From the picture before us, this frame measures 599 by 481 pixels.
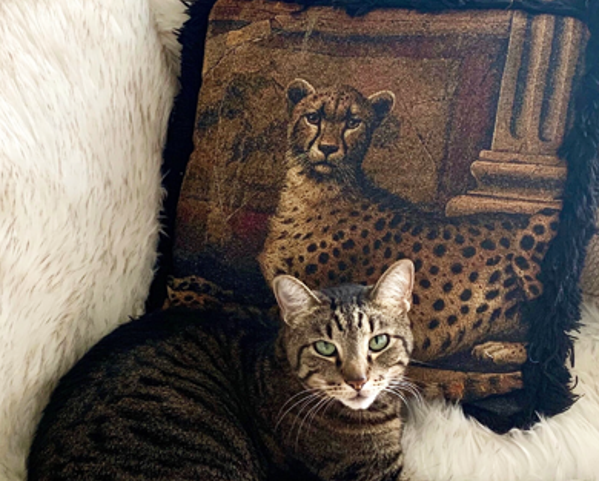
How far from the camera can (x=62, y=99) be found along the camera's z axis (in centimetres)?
102

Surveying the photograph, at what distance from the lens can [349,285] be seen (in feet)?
3.23

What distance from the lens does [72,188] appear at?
3.32 ft

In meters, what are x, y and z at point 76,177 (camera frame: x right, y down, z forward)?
(-0.30, -0.08, 1.02)

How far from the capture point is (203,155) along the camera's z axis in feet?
3.44

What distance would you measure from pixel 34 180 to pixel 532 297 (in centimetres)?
63

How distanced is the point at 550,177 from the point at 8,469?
2.45 feet

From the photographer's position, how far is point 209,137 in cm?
104

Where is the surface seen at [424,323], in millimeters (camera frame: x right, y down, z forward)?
(153, 103, 975)

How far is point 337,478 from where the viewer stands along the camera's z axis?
940 millimetres

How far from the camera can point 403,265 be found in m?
0.92

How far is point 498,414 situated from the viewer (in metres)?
0.98

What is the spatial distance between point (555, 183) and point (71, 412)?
64 cm

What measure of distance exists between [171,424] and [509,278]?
441 millimetres

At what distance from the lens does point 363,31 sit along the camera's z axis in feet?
3.30

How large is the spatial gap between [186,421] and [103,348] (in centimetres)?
15

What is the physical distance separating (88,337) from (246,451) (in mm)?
268

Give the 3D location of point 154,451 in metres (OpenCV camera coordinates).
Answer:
(-0.17, 0.25, 0.90)
